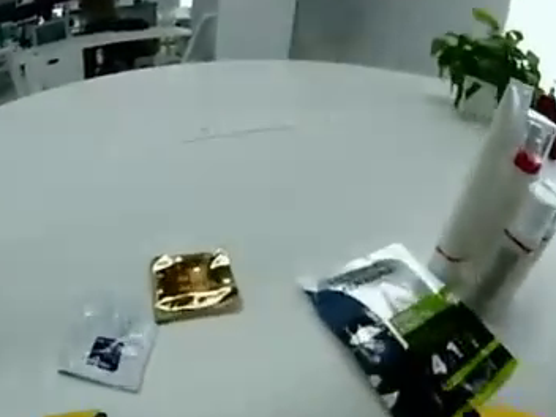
[request] Were the wrist camera rolled upside down about its lens axis, would the potted plant show up to the right or left of the square gold foil packet near column 195, row 283?
[reply] Left.
[request] To put the potted plant at the image centre by turning the camera, should the camera turn right or left?
[reply] Right.
